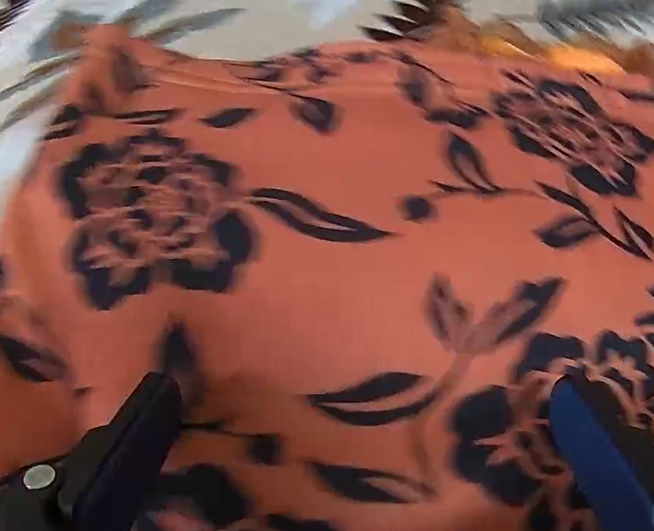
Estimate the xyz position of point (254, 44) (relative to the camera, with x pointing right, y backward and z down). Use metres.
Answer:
(-0.043, -0.247, -0.126)

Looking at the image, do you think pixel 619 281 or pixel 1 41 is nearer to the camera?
pixel 619 281

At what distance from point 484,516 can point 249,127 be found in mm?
157

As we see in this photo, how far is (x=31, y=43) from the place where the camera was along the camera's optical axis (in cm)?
27.0

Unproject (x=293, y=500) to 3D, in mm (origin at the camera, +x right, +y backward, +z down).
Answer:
(-9, -102, 56)

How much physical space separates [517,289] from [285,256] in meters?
0.07

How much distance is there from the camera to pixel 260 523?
0.324 ft

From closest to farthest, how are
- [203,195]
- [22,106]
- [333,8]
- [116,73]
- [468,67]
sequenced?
[203,195], [116,73], [468,67], [22,106], [333,8]

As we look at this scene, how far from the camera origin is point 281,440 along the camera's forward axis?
112 millimetres

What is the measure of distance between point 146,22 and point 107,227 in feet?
0.65

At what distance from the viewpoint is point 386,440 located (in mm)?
111

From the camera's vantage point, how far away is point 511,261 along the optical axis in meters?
0.14

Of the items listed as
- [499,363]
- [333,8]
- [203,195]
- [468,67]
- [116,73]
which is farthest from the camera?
[333,8]

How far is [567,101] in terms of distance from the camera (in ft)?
0.62

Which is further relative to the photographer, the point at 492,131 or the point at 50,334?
the point at 492,131

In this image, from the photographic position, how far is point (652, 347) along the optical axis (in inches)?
4.62

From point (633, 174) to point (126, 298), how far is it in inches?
7.61

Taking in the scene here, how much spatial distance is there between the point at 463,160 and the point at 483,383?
0.09 m

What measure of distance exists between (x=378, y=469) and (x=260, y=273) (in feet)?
0.22

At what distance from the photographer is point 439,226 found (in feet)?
0.49

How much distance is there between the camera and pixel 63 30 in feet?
0.90

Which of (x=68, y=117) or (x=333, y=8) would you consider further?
(x=333, y=8)

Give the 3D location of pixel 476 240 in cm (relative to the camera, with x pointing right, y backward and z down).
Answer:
(4.7, -14.4, -0.8)
